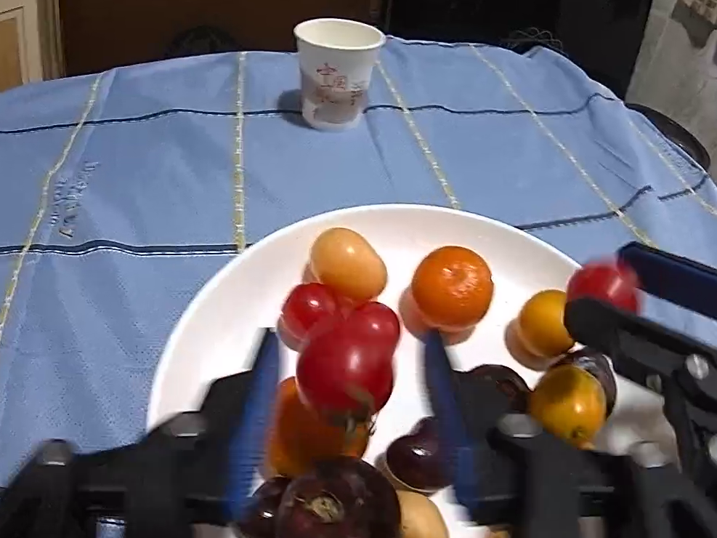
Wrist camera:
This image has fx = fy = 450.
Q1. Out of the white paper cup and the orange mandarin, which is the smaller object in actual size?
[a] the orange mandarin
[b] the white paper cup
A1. a

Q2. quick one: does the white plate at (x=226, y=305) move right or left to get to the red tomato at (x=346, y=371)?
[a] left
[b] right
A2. b

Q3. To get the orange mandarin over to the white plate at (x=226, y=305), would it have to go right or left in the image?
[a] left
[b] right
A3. a

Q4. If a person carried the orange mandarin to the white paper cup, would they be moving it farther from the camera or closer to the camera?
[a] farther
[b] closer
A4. a

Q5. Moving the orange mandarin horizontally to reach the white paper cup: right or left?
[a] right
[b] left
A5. b

